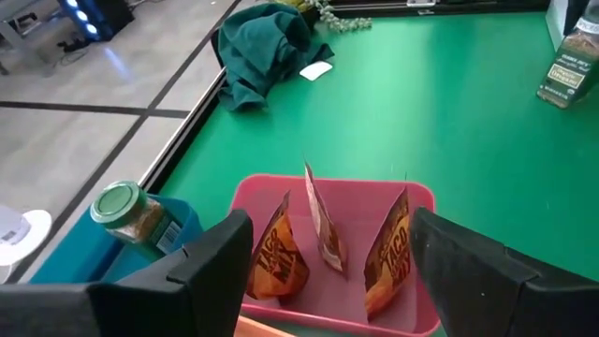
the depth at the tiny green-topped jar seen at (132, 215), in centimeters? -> 26.9 cm
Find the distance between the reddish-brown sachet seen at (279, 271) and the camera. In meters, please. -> 0.264 m
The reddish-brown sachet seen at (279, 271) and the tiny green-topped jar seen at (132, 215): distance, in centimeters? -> 14.0 cm
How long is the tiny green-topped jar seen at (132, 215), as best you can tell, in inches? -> 3.2 in
